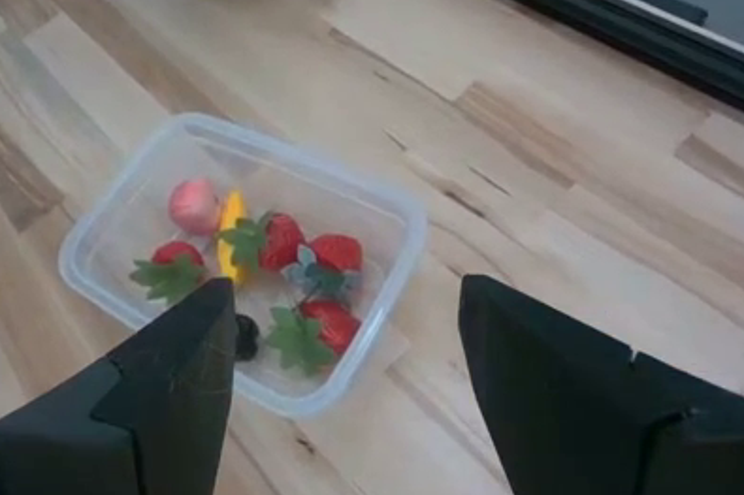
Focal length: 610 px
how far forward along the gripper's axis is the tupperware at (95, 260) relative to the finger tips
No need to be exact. 21 centimetres
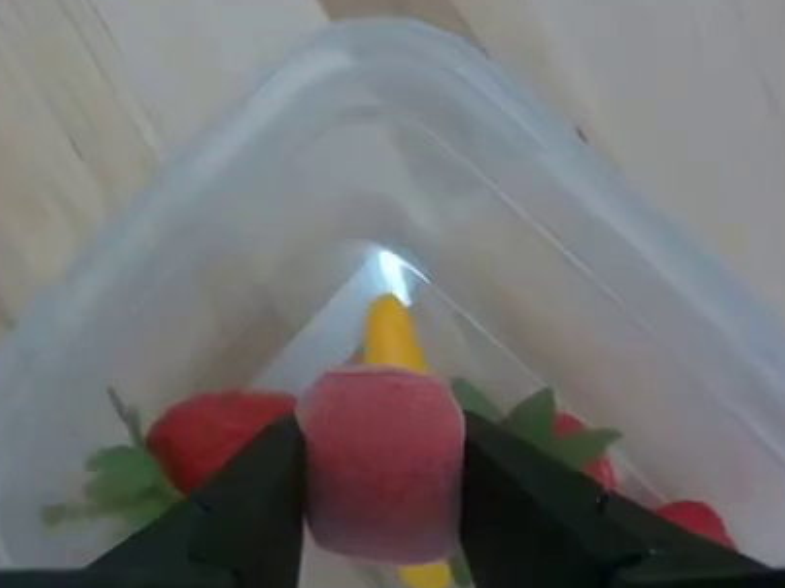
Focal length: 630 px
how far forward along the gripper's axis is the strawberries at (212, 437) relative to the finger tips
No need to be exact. 1 centimetre
